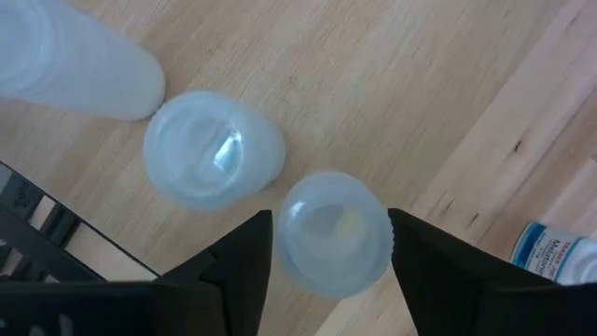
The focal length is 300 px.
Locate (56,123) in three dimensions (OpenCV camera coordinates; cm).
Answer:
(-11.5, -2.2, 14.1)

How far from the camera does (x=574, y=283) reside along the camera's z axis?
0.22 meters

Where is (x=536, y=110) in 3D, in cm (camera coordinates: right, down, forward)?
(21.1, -5.4, 26.8)

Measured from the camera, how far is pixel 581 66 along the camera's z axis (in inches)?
10.39

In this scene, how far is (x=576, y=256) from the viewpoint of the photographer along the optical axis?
0.710 feet

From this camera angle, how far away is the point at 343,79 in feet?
0.44

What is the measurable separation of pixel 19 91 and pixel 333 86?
107 millimetres

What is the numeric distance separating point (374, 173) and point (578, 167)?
0.26m

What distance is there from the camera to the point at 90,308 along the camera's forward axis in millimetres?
36

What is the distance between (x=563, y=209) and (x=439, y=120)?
234 millimetres

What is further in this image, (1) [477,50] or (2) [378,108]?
(1) [477,50]

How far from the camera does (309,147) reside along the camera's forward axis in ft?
0.45

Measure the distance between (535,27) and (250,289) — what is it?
0.33m

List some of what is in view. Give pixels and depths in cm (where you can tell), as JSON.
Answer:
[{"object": "cap", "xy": [382, 234], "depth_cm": 9.8}, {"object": "small pale bluish bottle", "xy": [335, 234]}]

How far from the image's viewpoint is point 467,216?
0.912ft

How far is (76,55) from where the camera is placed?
8.7 centimetres

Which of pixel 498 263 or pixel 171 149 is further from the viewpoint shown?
pixel 171 149

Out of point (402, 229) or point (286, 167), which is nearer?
point (402, 229)
